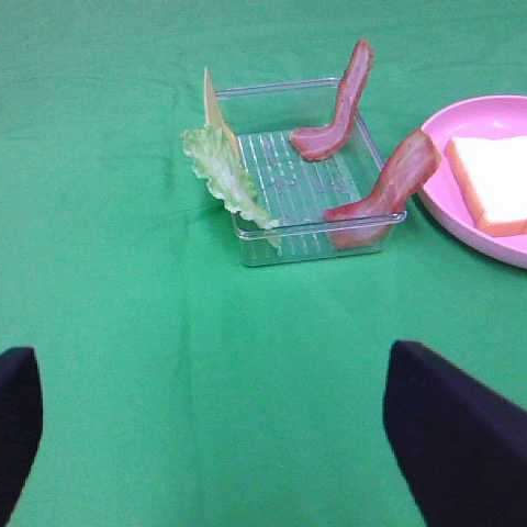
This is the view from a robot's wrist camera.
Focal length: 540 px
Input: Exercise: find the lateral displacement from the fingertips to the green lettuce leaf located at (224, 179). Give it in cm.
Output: Right 1.5 cm
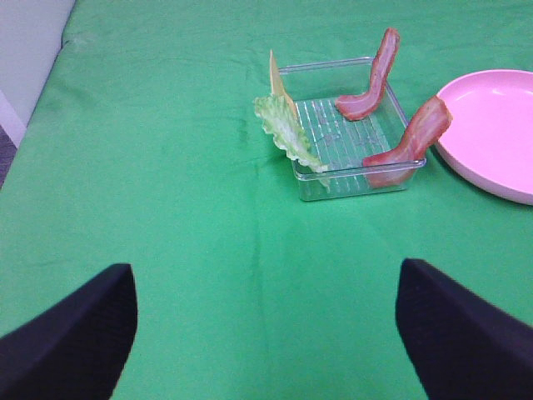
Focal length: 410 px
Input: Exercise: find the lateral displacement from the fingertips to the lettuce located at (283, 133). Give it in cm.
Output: Right 2.3 cm
